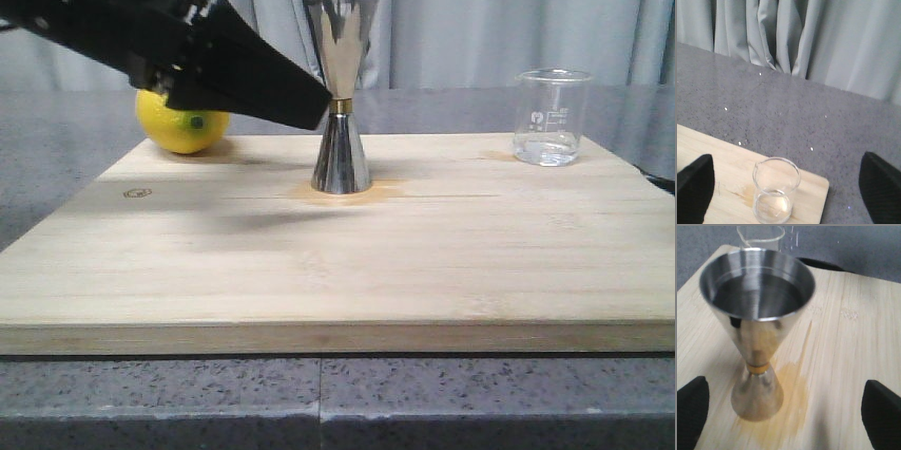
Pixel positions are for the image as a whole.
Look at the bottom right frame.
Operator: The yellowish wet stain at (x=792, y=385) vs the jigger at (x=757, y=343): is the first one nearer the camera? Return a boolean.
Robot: False
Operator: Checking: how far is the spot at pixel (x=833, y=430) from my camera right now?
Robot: Close to 17 cm.
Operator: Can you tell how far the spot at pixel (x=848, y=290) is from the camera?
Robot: It's about 28 cm away.
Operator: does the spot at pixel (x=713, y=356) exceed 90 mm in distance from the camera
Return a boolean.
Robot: True
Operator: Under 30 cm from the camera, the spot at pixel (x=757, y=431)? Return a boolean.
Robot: True
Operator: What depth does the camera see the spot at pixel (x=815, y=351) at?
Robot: It's roughly 22 cm from the lens.
